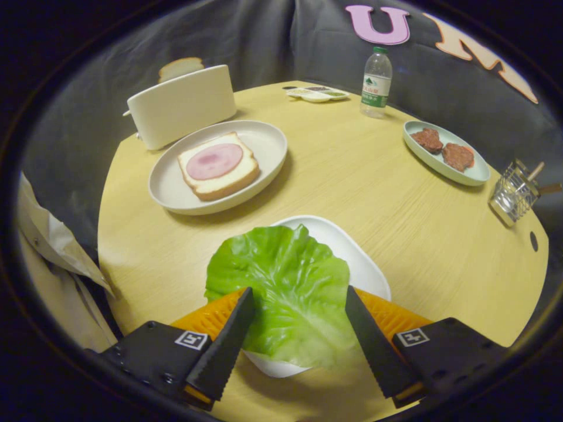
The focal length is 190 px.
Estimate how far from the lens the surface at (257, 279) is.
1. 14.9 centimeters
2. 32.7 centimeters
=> 1
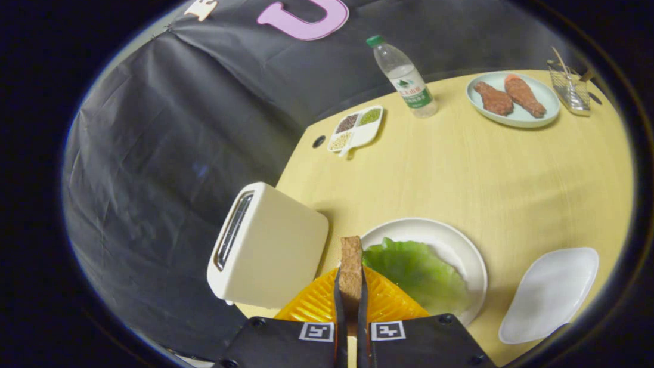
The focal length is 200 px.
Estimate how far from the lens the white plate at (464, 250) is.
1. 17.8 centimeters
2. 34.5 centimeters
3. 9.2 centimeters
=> 1
